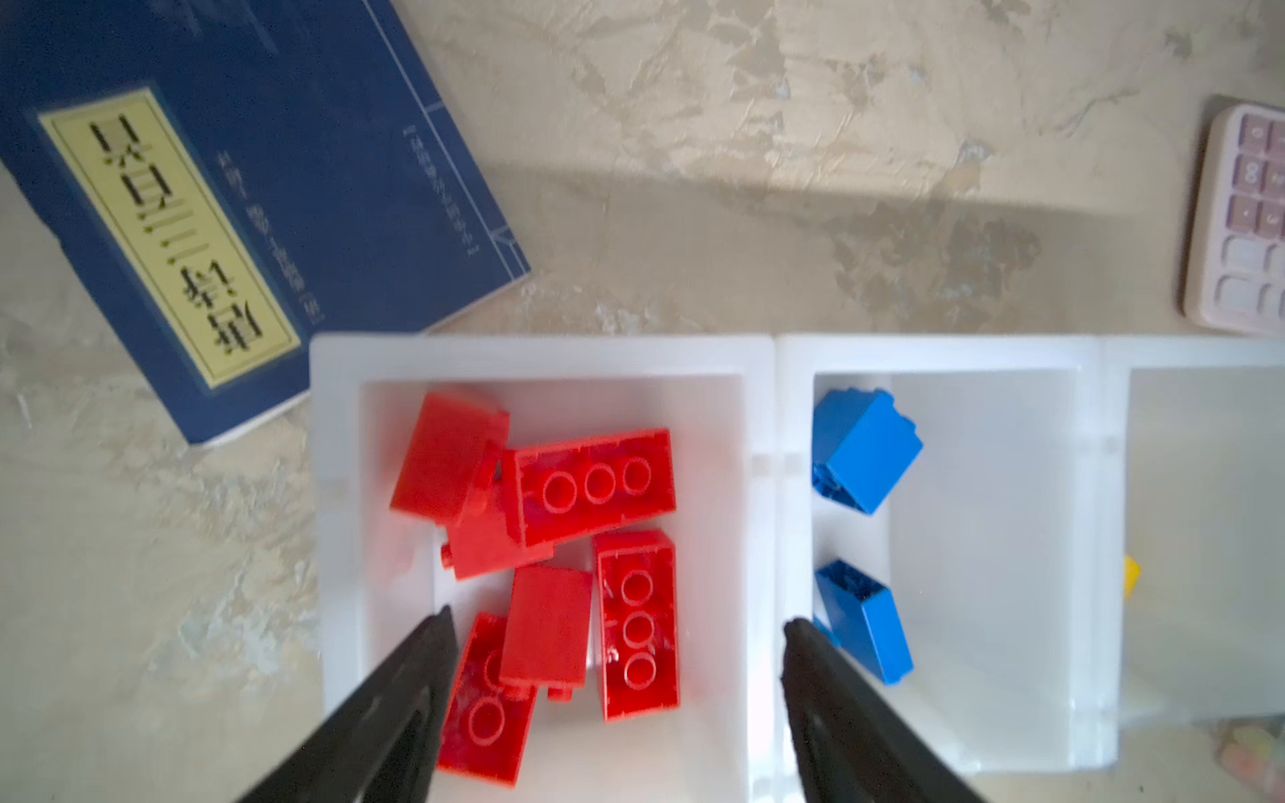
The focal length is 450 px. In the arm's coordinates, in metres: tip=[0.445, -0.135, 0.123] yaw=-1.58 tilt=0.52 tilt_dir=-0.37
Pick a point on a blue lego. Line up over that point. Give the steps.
Blue lego: pixel (867, 444)
Spot straight below the gripper: (581, 547)
Error right in the image ≈ 0.117 m
Error up in the image ≈ 0.031 m
Image right, in the arm's axes = (cos(yaw), sin(yaw)) = (cos(-1.58), sin(-1.58)) = (-0.009, -1.000)
Image up, in the arm's axes = (-sin(yaw), cos(yaw)) = (1.000, -0.009)
Move = error right × image right + error up × image up = 0.117 × (-0.009, -1.000) + 0.031 × (1.000, -0.009) = (0.030, -0.117) m
New position = tip + move = (0.445, -0.135) + (0.030, -0.117) = (0.475, -0.252) m
Distance to move = √(0.030² + (-0.117)²) = 0.121 m
Already lined up (within 0.02 m)? 0.121 ≥ 0.02, so no
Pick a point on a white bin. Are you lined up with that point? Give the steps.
White bin: pixel (992, 542)
Spot straight below the gripper: (581, 547)
Error right in the image ≈ 0.161 m
Error up in the image ≈ -0.005 m
Image right, in the arm's axes = (cos(yaw), sin(yaw)) = (cos(-1.58), sin(-1.58)) = (-0.009, -1.000)
Image up, in the arm's axes = (-sin(yaw), cos(yaw)) = (1.000, -0.009)
Move = error right × image right + error up × image up = 0.161 × (-0.009, -1.000) + (-0.005) × (1.000, -0.009) = (-0.006, -0.161) m
New position = tip + move = (0.445, -0.135) + (-0.006, -0.161) = (0.439, -0.296) m
Distance to move = √((-0.006)² + (-0.161)²) = 0.161 m
Lined up (within 0.02 m)? 0.161 ≥ 0.02, so no
